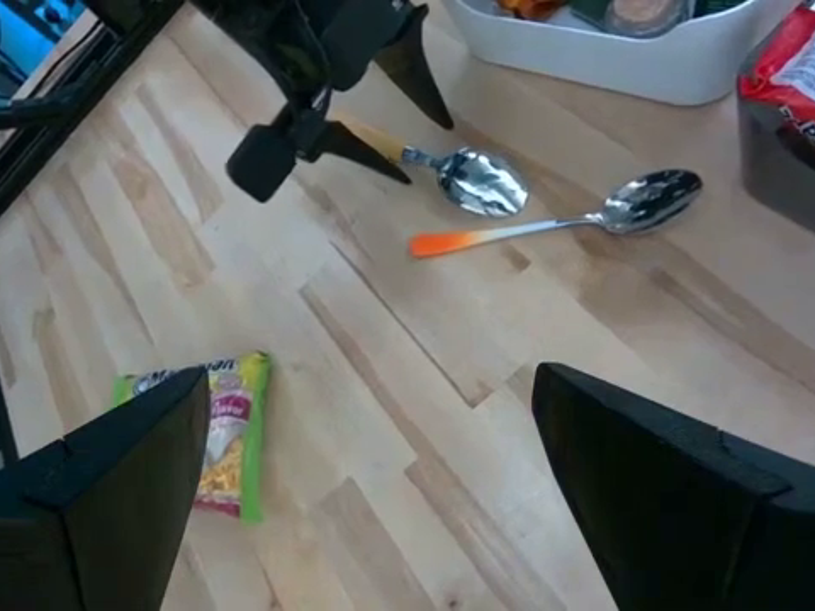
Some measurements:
forward reach from the jaw tips to the snack bag at (226, 494) ... 18.5 cm.
forward reach from the jaw tips to the spoon at (657, 196) ... 20.3 cm.
forward reach from the jaw tips to the white bin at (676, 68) ... 22.2 cm.
Tool tip up/down in camera frame to the white bin ... Up.
